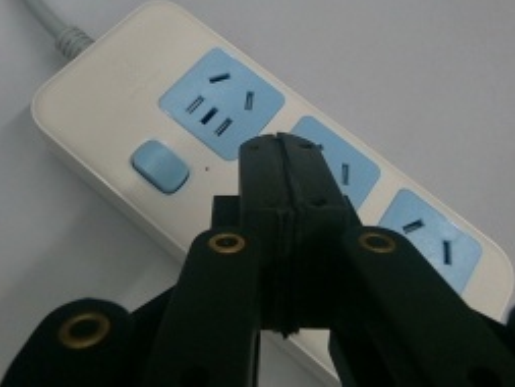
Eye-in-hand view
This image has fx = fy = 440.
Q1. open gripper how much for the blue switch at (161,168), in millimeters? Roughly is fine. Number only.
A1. 12

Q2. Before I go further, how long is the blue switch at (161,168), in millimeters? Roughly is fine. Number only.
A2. 19

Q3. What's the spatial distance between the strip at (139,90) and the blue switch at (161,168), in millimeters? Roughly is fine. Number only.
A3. 30

